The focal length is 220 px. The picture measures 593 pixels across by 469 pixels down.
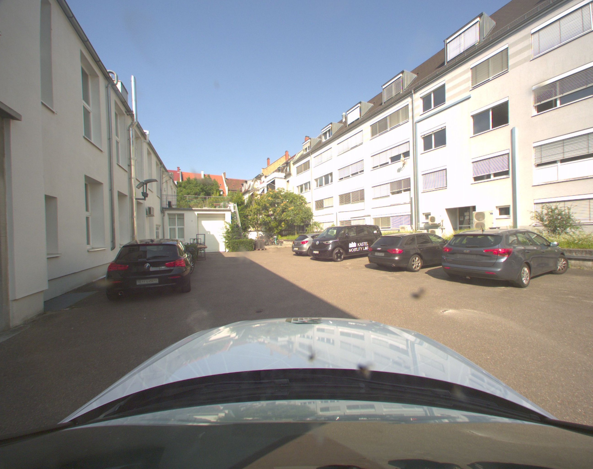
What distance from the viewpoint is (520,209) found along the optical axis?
1274 centimetres

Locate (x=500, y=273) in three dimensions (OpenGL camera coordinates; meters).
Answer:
(4.91, -0.97, -5.47)

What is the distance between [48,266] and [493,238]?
9.99m

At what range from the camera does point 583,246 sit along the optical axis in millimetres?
7596

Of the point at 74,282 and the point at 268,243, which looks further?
the point at 268,243

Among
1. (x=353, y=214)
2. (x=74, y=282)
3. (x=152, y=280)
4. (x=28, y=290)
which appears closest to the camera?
(x=28, y=290)

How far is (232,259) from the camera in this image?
13.3m

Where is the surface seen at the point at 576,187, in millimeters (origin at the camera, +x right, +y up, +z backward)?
(13580, 2197, -10928)

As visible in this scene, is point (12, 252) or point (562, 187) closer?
point (12, 252)

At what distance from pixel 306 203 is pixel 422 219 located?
16503mm

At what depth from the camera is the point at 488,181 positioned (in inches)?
551

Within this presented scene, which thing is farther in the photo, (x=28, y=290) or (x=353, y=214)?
(x=353, y=214)

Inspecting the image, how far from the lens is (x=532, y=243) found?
6.21 m

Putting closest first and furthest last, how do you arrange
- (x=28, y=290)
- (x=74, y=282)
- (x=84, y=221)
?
(x=28, y=290), (x=74, y=282), (x=84, y=221)

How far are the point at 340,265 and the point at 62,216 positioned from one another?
31.2 feet

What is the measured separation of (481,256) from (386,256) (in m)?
2.94

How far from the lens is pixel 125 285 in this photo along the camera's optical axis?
4914mm

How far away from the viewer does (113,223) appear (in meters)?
8.86

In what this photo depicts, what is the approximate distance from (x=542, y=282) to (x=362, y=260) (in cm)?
650

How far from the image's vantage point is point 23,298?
3800 mm

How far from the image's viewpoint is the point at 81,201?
268 inches

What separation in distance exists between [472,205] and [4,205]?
19987 mm

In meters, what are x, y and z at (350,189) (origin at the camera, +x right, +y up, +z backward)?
(5.62, 4.80, -24.88)
